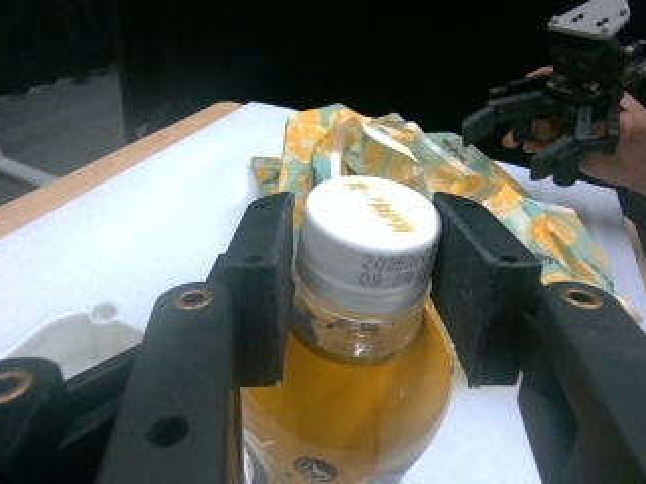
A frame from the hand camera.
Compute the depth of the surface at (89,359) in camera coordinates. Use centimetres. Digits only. 26.6
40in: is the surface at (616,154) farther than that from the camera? No
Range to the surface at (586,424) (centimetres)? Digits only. 5.4
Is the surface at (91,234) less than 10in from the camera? No
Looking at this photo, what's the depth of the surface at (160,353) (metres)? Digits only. 0.062
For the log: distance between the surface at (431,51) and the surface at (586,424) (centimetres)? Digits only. 125.0
